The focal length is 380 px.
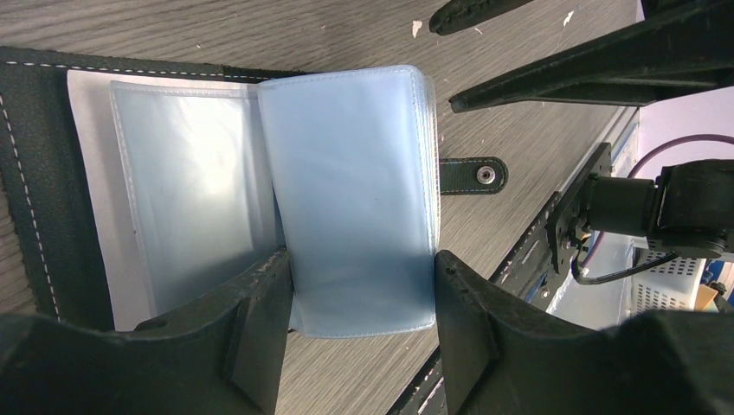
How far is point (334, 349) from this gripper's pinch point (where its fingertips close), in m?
0.060

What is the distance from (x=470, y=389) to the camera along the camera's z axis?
0.293 feet

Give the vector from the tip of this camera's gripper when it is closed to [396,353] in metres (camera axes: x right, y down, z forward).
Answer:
(0.020, 0.066, 0.068)

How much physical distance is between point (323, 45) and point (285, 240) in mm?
81

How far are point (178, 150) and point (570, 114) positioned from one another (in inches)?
15.20

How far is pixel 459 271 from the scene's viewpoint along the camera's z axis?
0.112 m

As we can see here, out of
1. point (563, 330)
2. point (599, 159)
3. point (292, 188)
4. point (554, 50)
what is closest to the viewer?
point (563, 330)

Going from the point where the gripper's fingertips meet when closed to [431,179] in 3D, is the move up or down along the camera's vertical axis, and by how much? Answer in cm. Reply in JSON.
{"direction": "up", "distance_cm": 2.9}

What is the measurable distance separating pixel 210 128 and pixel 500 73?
21.5 cm

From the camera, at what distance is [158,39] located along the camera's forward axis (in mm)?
110

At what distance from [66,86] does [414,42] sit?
151 millimetres

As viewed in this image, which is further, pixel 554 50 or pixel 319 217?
pixel 554 50

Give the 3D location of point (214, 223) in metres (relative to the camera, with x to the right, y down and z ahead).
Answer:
(-0.050, 0.004, 0.124)

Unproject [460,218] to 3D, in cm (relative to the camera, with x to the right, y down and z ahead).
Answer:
(6.3, 0.6, 25.0)

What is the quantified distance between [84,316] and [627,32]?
16.6 cm

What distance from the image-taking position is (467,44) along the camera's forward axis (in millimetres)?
228

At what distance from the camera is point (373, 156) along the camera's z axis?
0.413ft

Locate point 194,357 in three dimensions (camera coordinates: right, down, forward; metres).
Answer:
(-0.029, 0.025, 0.062)

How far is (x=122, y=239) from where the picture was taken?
0.109m

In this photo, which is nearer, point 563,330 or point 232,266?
point 563,330

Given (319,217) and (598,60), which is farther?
(319,217)

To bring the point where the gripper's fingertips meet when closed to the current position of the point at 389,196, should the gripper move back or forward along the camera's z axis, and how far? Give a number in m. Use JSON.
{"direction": "back", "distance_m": 0.021}

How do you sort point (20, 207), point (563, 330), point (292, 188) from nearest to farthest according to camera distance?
1. point (563, 330)
2. point (20, 207)
3. point (292, 188)

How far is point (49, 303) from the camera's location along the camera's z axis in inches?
3.94

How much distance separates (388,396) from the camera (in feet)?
0.714

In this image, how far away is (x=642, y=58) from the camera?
0.094 m

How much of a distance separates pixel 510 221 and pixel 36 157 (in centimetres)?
29.4
